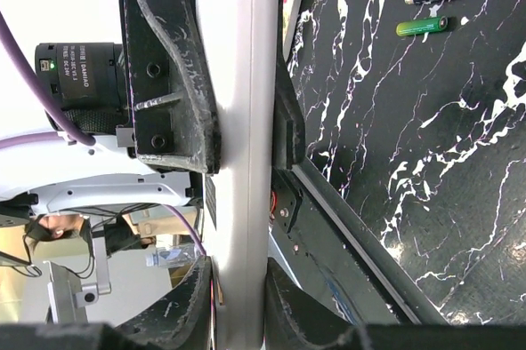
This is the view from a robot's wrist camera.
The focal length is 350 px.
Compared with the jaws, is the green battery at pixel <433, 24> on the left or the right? right
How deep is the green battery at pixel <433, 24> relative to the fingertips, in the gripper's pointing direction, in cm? 19.9
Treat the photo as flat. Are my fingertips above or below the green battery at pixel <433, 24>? below
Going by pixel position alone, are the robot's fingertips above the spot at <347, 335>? yes
